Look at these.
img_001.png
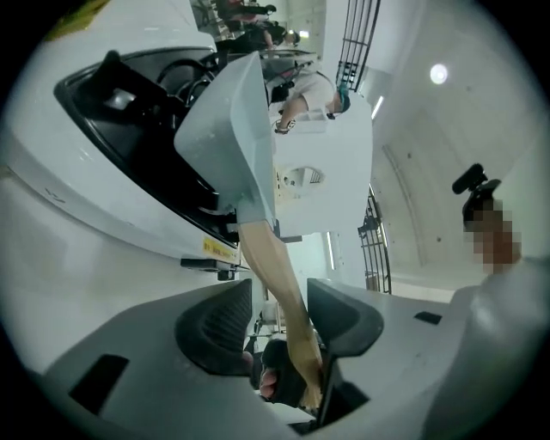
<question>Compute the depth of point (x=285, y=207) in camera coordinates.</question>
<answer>6.1 ft.</answer>
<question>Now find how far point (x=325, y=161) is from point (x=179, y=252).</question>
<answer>7.7 ft.</answer>
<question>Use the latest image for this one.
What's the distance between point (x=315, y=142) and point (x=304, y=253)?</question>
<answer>11.0 ft.</answer>
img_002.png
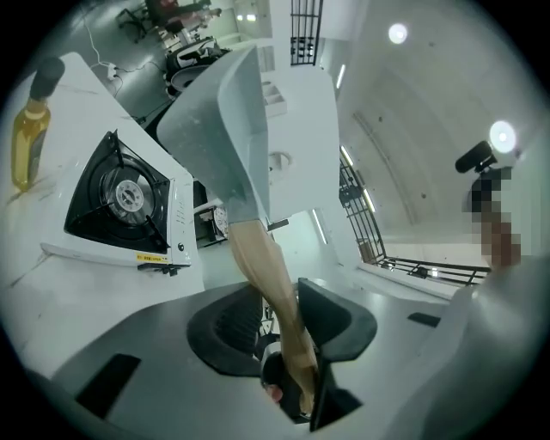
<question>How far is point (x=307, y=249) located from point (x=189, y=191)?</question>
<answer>14.1 ft.</answer>
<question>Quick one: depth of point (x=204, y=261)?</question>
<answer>8.9 ft.</answer>
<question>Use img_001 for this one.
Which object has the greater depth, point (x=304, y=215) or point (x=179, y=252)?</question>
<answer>Point (x=304, y=215).</answer>
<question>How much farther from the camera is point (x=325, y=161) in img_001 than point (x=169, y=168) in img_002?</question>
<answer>5.3 ft.</answer>
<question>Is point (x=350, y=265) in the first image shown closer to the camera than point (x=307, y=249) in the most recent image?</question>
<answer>Yes.</answer>
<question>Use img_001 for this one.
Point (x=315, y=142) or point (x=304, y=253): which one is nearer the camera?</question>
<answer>Point (x=315, y=142).</answer>
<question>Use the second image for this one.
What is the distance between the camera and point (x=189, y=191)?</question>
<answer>1.7 ft.</answer>
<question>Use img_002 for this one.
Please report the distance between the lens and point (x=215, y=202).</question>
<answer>4.8 ft.</answer>
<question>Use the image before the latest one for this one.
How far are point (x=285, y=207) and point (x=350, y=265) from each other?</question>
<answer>8.7 ft.</answer>
